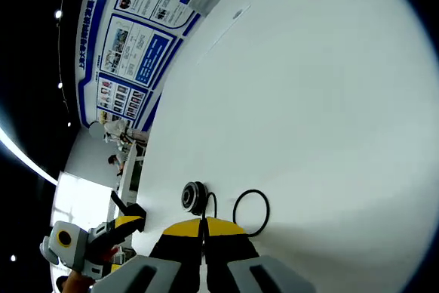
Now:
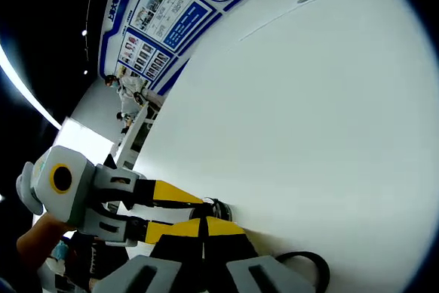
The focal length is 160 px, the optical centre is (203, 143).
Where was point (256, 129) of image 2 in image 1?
[213, 129]
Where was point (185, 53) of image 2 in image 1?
[158, 86]
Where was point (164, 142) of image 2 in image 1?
[157, 165]
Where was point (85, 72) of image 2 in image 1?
[69, 124]
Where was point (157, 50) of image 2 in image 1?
[131, 89]
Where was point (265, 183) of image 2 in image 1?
[223, 159]
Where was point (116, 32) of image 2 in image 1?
[89, 79]
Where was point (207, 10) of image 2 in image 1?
[169, 39]
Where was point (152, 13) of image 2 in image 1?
[119, 54]
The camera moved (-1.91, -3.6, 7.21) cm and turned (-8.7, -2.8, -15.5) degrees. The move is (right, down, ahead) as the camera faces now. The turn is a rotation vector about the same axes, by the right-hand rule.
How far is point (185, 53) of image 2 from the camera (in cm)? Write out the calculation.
Same point in image 1: (158, 86)
Lens distortion: too large to triangulate
Estimated depth ≈ 246.2 cm
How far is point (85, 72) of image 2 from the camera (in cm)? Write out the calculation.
Same point in image 1: (69, 124)
Lens distortion: too large to triangulate
Estimated depth ≈ 275.9 cm
